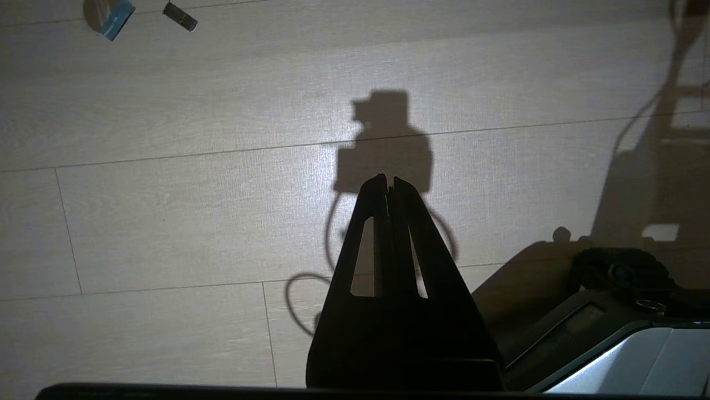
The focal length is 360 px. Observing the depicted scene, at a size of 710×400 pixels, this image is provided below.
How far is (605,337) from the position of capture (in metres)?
0.33

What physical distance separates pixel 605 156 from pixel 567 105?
0.314 ft

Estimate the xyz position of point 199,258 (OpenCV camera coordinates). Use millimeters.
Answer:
(-243, 84, 556)

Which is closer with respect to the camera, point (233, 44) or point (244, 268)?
point (233, 44)

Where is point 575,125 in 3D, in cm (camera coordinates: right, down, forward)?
(31.2, -11.2, 51.5)

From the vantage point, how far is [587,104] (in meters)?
0.51

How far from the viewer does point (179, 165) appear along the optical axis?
1.746 ft

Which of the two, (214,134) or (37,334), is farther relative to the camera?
(37,334)

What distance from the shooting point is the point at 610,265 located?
1.547 ft

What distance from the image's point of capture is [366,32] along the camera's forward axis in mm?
498

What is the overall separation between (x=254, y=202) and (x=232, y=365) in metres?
0.27

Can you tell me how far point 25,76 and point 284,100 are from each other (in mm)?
376

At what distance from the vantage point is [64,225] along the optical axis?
55.3 cm

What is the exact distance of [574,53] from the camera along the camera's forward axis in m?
0.50

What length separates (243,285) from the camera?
0.56 meters

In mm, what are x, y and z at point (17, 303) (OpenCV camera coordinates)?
(-549, 160, 577)

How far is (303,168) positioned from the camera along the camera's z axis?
1.737 feet

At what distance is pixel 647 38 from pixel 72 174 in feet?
2.79

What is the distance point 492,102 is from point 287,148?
30.0 centimetres

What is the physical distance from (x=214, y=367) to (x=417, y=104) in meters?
0.52

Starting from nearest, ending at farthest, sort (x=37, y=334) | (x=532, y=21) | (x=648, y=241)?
1. (x=532, y=21)
2. (x=648, y=241)
3. (x=37, y=334)

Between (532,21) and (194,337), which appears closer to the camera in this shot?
(532,21)

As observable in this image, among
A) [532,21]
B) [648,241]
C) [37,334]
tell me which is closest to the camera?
[532,21]
